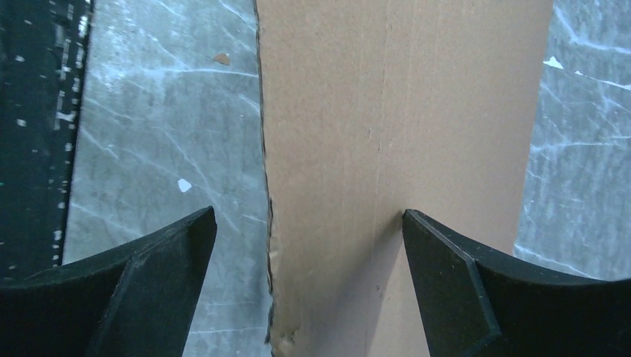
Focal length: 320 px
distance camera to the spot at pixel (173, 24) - 0.234 m
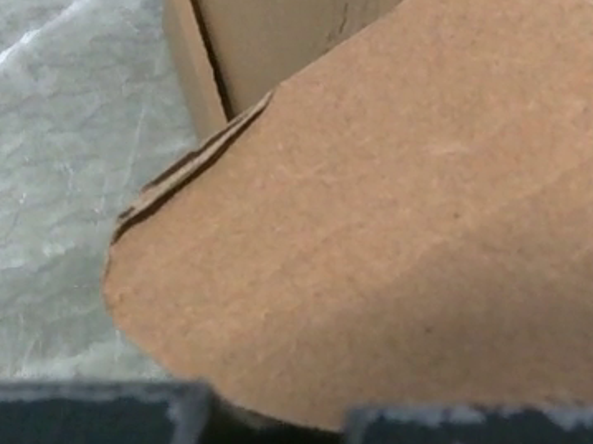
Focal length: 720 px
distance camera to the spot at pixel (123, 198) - 0.281 m
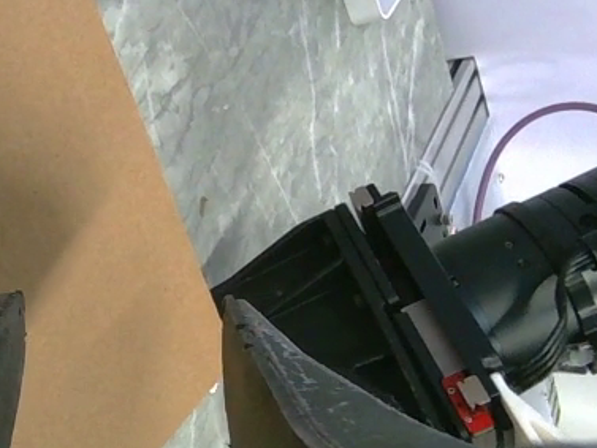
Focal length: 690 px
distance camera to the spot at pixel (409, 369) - 0.243 m
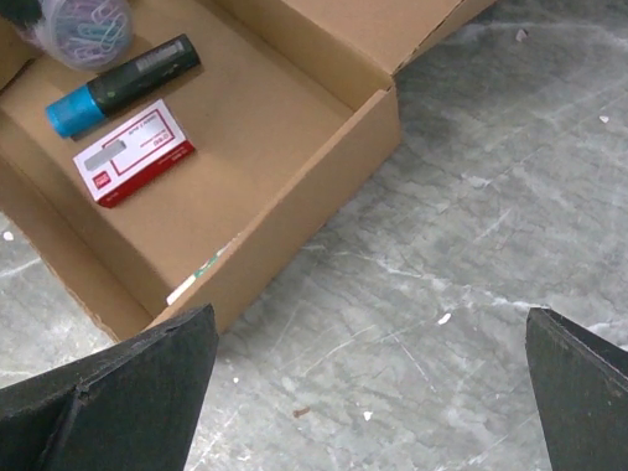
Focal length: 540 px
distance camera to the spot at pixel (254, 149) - 0.355 m
